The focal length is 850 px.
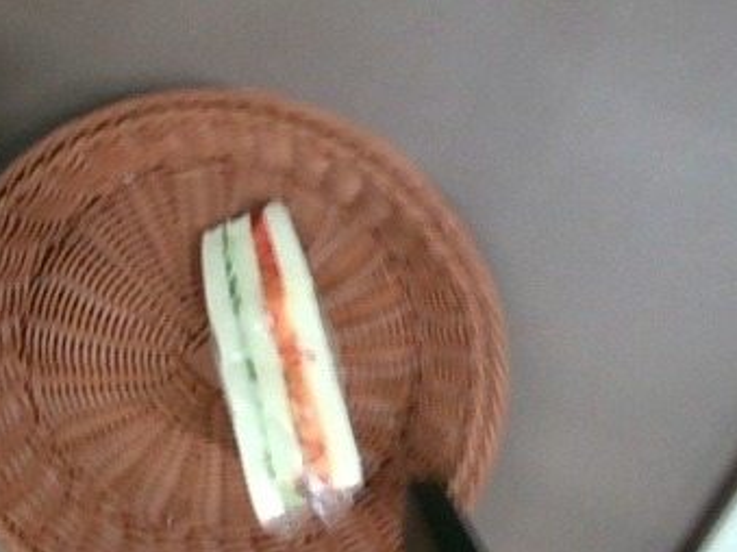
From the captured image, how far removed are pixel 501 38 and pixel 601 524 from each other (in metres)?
0.284

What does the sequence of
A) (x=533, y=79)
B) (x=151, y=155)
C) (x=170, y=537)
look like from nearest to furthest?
(x=151, y=155) < (x=533, y=79) < (x=170, y=537)

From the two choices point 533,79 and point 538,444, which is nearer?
point 533,79

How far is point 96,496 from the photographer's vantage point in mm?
476

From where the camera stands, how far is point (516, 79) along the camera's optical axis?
17.77 inches

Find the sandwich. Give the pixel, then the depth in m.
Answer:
(279, 359), 0.383 m

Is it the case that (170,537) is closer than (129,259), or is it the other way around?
(129,259)

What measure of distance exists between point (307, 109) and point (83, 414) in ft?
0.710

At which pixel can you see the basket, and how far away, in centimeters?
(7,400), 45.1 centimeters

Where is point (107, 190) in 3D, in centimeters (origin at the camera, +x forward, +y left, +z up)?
(43.4, 13.8, 4.6)

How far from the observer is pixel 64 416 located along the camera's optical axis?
46.5 cm

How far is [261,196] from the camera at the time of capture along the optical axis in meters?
0.442

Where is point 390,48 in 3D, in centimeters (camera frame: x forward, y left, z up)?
(44.2, -1.1, 12.0)

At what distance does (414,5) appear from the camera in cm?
43.8

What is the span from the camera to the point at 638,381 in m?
0.496

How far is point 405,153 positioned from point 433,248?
2.74 inches

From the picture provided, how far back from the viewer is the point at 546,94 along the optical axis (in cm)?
45.4

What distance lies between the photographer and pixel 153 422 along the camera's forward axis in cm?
46.8

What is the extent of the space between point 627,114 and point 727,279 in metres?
0.108
